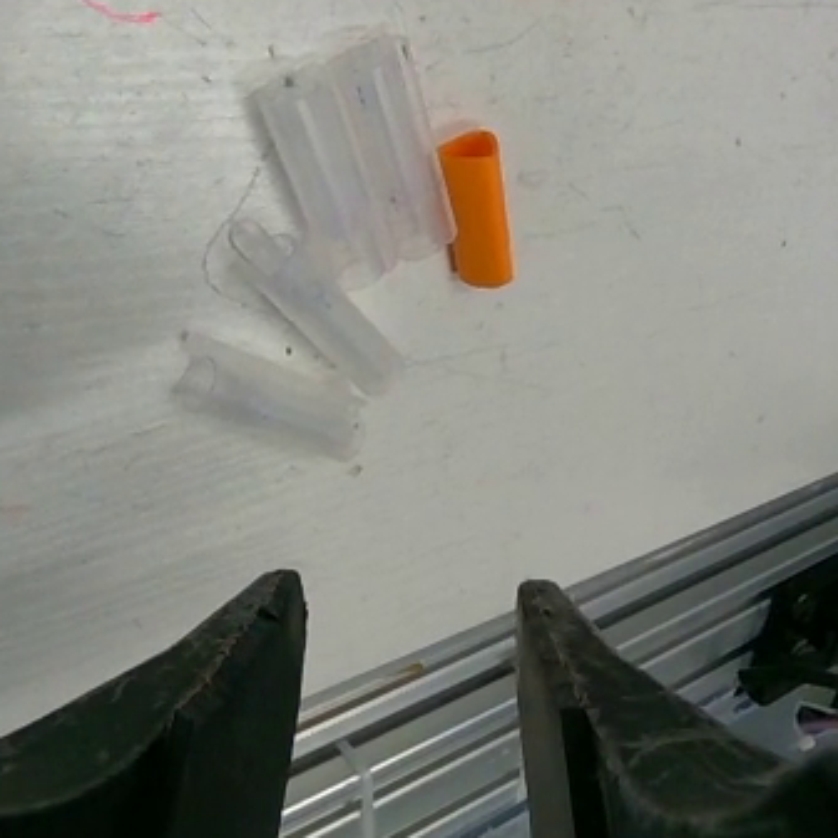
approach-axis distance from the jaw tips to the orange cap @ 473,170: 8.6 centimetres.
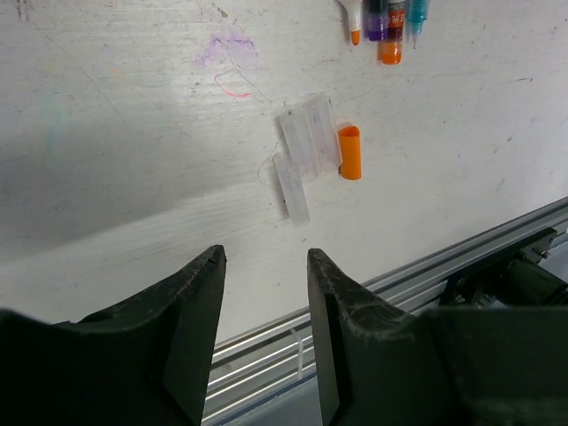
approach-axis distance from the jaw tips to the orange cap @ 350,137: 7.3 centimetres.
